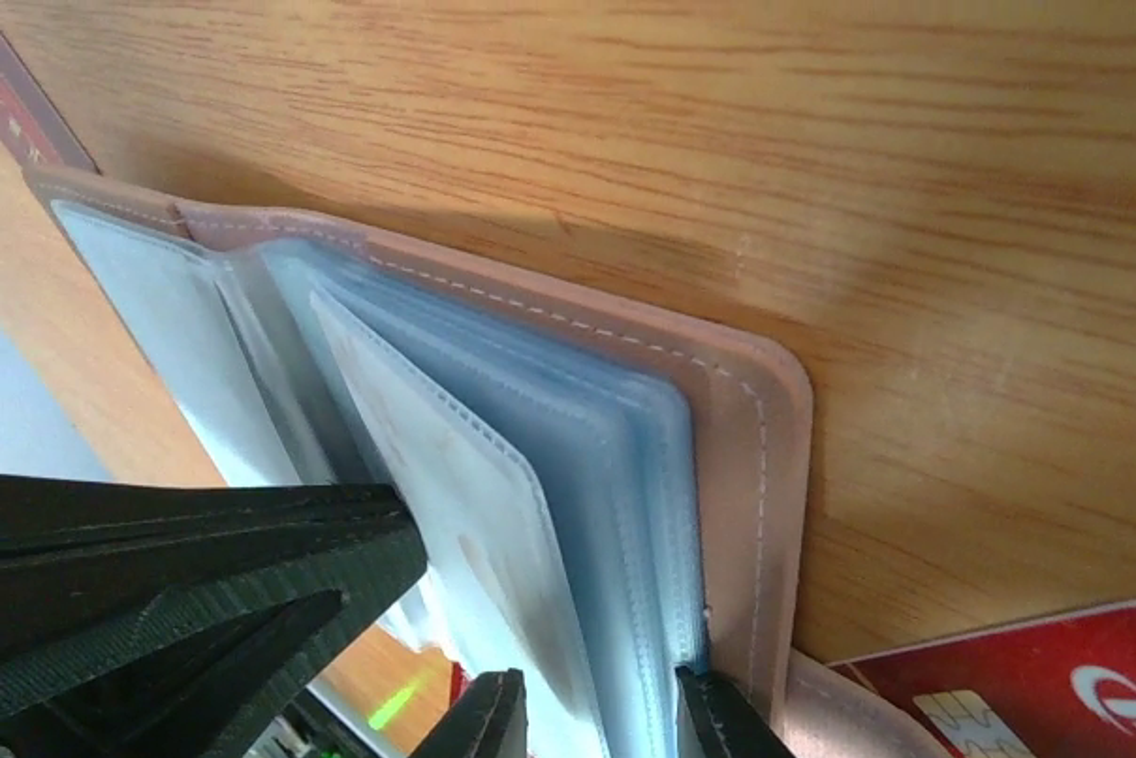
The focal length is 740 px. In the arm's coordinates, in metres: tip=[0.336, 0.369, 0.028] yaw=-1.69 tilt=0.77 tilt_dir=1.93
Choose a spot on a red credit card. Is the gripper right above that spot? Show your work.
Red credit card: pixel (1067, 715)
Spot straight below the gripper: (606, 702)
Error right in the picture ≈ 0.041 m
Error up in the picture ≈ 0.028 m
Picture right, in the arm's axes = (cos(yaw), sin(yaw)) = (cos(-1.69), sin(-1.69)) = (-0.119, -0.993)
Picture up, in the arm's axes = (-sin(yaw), cos(yaw)) = (0.993, -0.119)
Move = error right * picture right + error up * picture up = 0.041 * (-0.119, -0.993) + 0.028 * (0.993, -0.119) = (0.023, -0.044) m
Target = tip + move = (0.336, 0.369) + (0.023, -0.044) = (0.359, 0.325) m
Length of the move = sqrt(0.023^2 + (-0.044)^2) = 0.050 m
Lined up (within 0.02 m)? 0.050 >= 0.02, so no
